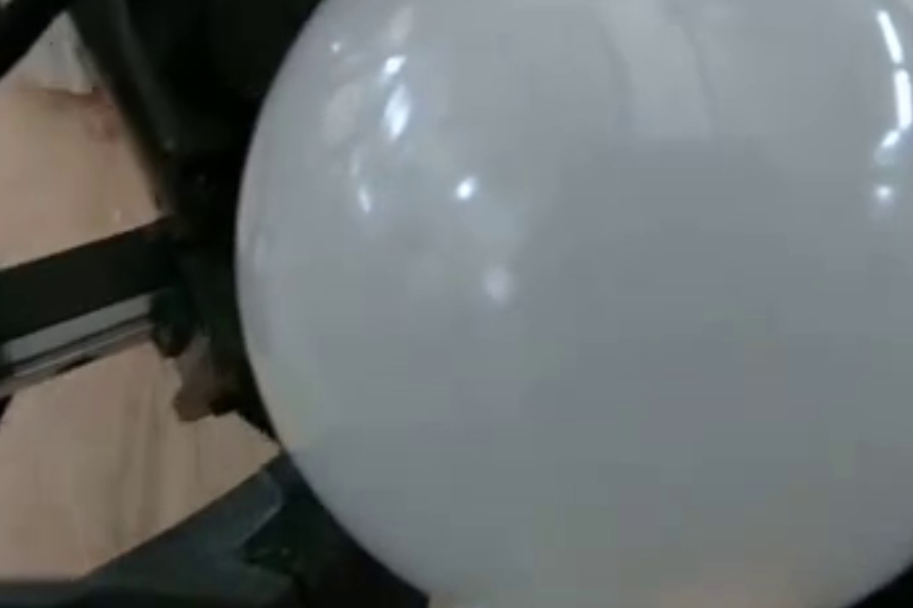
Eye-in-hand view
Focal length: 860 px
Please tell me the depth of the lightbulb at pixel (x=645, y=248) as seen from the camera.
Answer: ~5.2 cm.
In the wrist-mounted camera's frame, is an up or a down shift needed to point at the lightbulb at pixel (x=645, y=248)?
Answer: Up.
